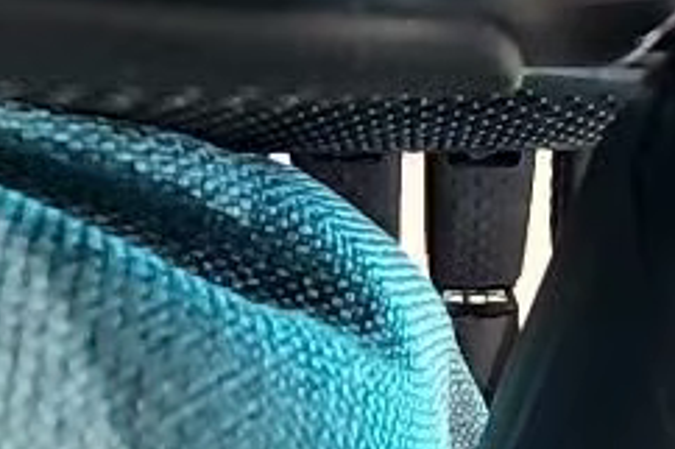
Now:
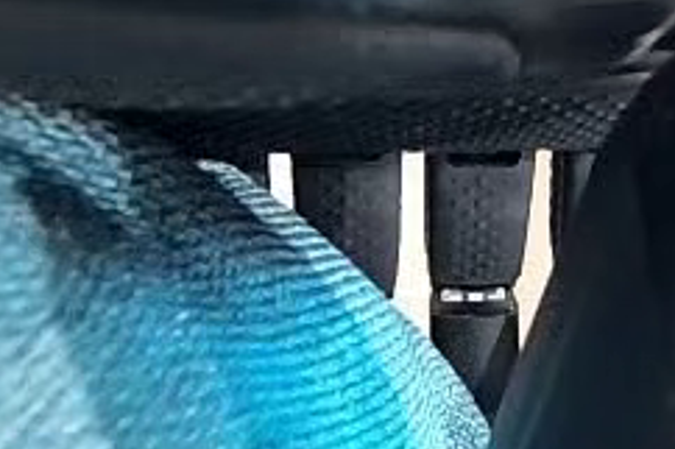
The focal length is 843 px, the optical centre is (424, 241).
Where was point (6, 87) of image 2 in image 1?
on the gripper
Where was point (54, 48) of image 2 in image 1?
on the gripper
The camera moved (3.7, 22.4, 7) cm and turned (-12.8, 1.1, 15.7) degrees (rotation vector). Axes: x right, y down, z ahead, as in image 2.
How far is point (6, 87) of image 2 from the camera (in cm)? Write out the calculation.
Same point in image 1: it moves with the camera, so can't triangulate
Depth by eye ≈ 6.3 cm
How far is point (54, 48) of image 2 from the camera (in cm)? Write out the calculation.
Same point in image 1: it moves with the camera, so can't triangulate
Depth by eye ≈ 5.8 cm
